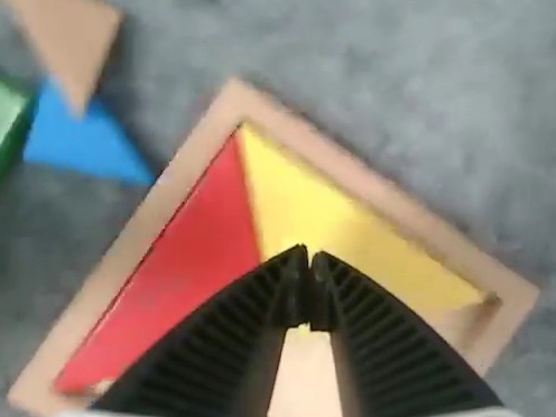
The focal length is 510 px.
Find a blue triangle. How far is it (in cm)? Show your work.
Location: (77, 139)
Endpoints: (86, 174), (105, 106)
Apparent span = √((105 - 86)² + (174 - 106)²) = 71 px
Physical span ≈ 2.2 cm
Depth = focal length · physical span / apparent span = 510 · 2.2 / 71 = 15.8 cm
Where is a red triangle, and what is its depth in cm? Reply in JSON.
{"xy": [177, 262], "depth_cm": 16.4}
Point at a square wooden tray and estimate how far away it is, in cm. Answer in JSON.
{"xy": [404, 219], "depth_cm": 16.4}
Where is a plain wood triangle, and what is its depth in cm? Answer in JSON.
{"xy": [61, 20], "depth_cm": 15.2}
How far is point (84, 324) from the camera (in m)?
0.161
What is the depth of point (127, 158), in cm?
15.5
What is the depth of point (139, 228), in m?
0.159
